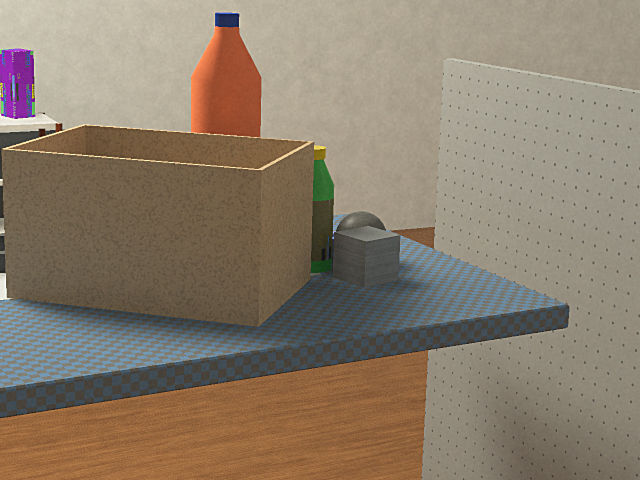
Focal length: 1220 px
Q: How wide is the block at x=366, y=256, for grasping purposes?
A: roughly 0.08 m
Q: Depth of the block at x=366, y=256 from the viewer?
A: roughly 1.46 m
